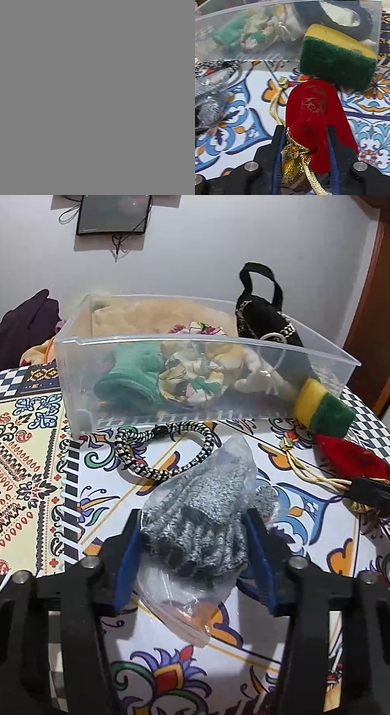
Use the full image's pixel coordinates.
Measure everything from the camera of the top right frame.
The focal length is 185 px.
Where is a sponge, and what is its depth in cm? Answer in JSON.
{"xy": [338, 59], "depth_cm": 14.4}
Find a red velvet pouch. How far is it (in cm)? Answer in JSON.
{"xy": [314, 116], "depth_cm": 11.1}
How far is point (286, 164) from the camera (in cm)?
10.3
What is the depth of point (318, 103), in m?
0.12
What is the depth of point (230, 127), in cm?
15.8
